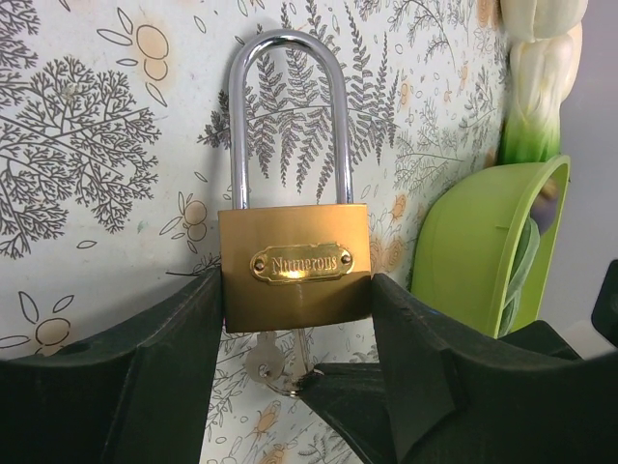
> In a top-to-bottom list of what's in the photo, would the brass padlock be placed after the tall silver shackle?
yes
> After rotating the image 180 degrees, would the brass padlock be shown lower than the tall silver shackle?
no
